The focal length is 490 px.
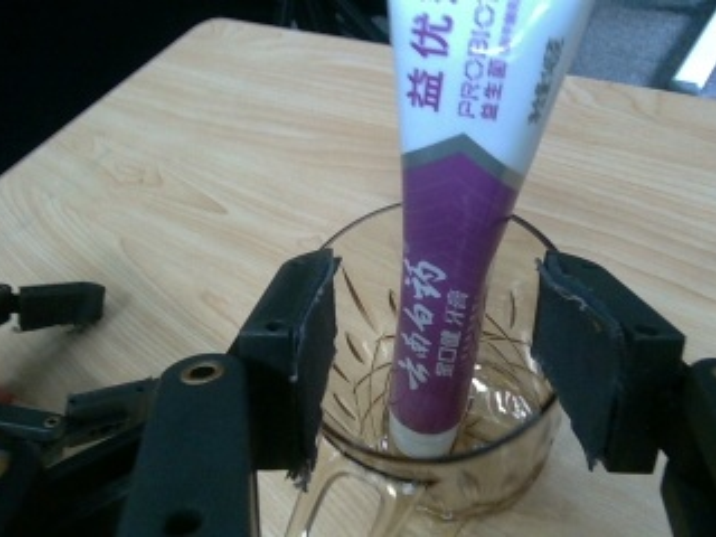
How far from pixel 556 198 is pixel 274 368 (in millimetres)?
230

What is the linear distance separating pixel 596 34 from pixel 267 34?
1.209 metres

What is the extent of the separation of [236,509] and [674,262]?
0.780 ft

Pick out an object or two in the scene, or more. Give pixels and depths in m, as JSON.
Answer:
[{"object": "purple-and-white squeeze tube", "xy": [453, 303], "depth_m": 0.099}]

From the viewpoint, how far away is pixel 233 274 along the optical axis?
290 mm

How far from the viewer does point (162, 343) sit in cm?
27.5

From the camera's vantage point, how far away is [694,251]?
22.1 cm

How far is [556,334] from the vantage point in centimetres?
9.0

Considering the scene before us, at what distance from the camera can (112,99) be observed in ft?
1.502

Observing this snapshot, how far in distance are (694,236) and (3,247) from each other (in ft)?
1.454

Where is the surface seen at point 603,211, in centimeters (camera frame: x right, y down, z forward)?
(12.9, -3.0, 24.8)

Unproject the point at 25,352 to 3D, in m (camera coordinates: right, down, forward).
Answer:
(-0.194, 0.049, 0.297)

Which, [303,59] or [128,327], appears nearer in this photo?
[128,327]

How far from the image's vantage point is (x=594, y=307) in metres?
0.078

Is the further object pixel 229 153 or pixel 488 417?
pixel 229 153

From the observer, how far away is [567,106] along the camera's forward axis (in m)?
0.302

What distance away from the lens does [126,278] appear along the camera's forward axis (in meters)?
0.313

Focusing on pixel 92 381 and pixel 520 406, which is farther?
pixel 92 381
